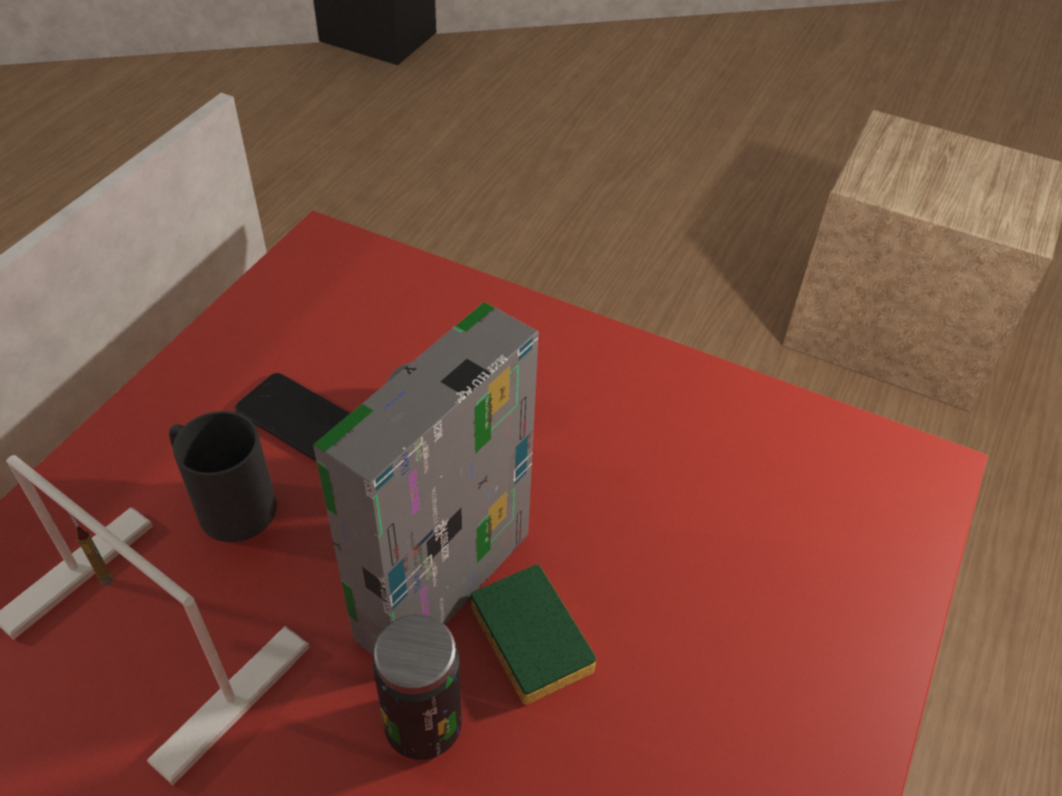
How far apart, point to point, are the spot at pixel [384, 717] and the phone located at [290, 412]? 0.40 m
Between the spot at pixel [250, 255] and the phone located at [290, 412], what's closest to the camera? the phone located at [290, 412]
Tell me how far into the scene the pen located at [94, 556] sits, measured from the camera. 0.87 m
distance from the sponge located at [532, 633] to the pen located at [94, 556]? 0.39 m
